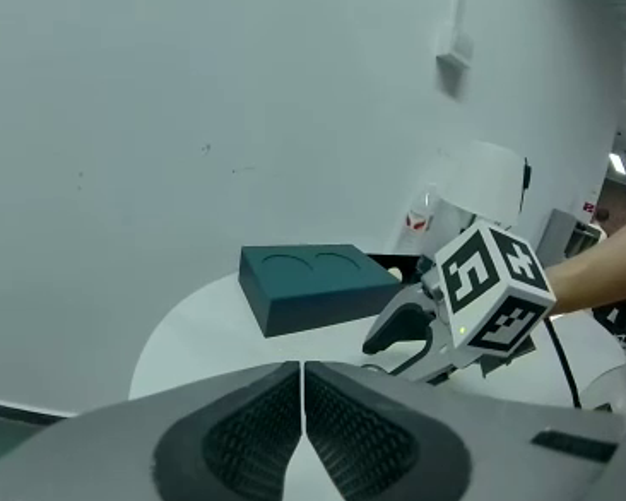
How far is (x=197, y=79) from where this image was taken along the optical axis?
37.4cm

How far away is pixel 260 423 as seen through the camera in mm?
78

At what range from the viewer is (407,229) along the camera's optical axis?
64.8 centimetres

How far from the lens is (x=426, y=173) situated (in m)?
0.635

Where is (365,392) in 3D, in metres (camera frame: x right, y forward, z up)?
(0.018, 0.082, -0.049)

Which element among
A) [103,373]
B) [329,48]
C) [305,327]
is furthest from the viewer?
[103,373]

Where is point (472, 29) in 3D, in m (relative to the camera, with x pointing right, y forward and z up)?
(0.435, 0.495, 0.576)

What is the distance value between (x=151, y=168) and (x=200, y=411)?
473 millimetres

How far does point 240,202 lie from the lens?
50.1 centimetres

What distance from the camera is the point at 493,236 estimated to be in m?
0.175

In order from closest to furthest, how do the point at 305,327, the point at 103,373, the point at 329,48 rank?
the point at 305,327
the point at 329,48
the point at 103,373

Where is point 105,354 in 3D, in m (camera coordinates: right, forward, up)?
(-0.512, 0.509, -0.268)

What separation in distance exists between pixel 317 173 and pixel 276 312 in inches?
12.86

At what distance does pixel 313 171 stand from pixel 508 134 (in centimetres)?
68.8

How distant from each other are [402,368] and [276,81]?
1.635 ft

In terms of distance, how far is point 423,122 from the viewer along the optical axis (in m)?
0.569

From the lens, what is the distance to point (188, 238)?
1.603 feet

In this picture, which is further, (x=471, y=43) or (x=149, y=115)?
(x=471, y=43)

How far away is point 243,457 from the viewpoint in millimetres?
68

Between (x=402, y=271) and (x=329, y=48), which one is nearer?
(x=329, y=48)

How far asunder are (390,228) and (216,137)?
1.558 feet

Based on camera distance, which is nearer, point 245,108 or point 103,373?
point 245,108

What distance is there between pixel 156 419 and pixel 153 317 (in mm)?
573
